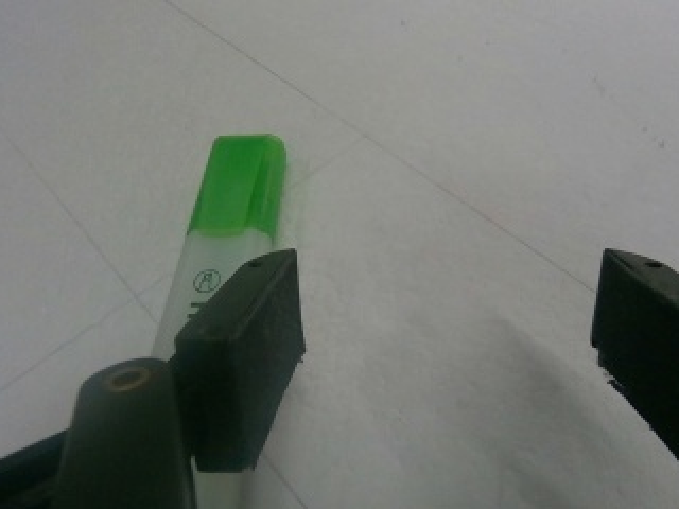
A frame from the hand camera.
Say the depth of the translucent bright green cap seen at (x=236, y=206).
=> Close to 136 mm.
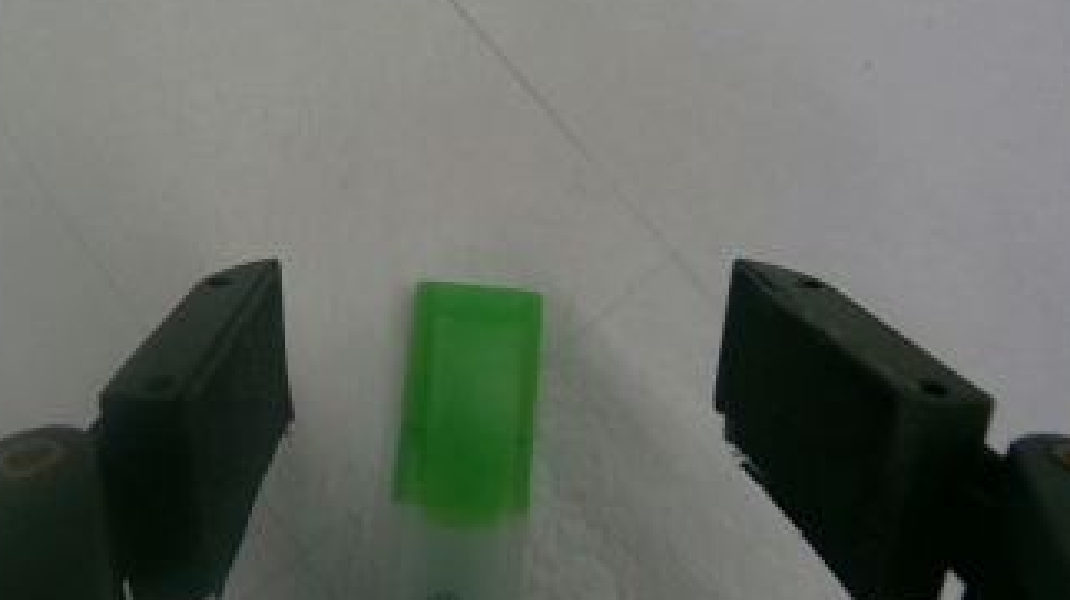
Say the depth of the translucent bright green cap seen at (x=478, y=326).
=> Close to 129 mm.
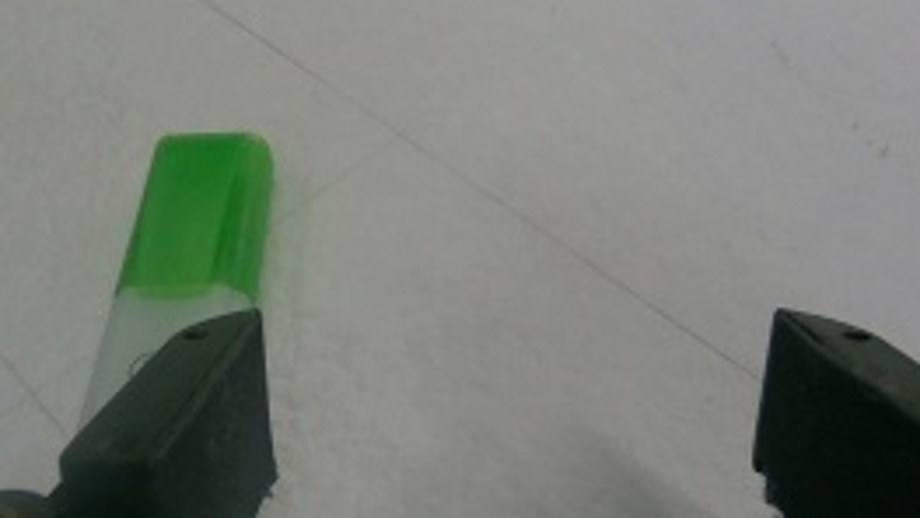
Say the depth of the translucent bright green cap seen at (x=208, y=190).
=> Close to 146 mm.
